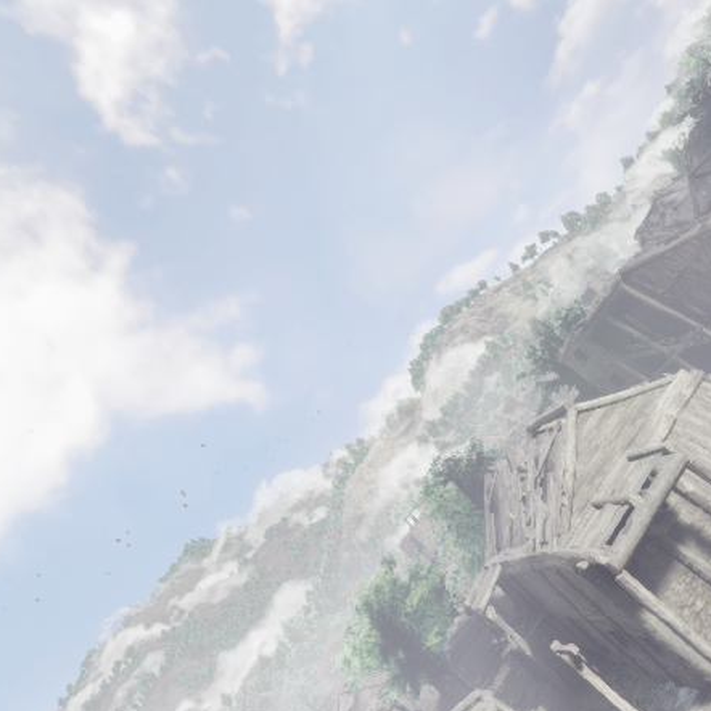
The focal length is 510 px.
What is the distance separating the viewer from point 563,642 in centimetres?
2746

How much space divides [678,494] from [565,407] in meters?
4.80

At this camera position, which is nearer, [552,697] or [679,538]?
[679,538]

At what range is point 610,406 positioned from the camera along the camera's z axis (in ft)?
64.3

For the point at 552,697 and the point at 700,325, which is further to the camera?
the point at 700,325

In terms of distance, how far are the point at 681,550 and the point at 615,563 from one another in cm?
352

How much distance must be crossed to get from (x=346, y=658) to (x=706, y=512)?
26.9m

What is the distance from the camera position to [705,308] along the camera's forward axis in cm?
3211

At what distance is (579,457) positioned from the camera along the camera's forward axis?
18.8 metres

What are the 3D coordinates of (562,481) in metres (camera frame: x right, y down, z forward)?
(7.61, 4.63, 18.52)

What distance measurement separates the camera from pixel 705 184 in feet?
202

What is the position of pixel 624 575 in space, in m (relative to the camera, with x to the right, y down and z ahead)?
(8.06, 6.54, 15.02)

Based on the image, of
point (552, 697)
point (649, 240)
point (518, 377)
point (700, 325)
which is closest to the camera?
point (552, 697)

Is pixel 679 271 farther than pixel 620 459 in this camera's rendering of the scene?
Yes

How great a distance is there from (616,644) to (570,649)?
28.2 ft

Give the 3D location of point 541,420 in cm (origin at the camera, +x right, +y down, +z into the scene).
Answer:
(807, 282, 2186)

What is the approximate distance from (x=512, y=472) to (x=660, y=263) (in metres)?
18.1

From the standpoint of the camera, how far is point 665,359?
34.4 m

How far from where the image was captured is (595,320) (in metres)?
34.4

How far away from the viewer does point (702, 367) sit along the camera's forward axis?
33064 millimetres

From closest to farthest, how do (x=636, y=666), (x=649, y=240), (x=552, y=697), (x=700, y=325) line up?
1. (x=636, y=666)
2. (x=552, y=697)
3. (x=700, y=325)
4. (x=649, y=240)

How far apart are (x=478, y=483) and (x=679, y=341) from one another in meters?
16.7

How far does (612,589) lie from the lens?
16.6 metres
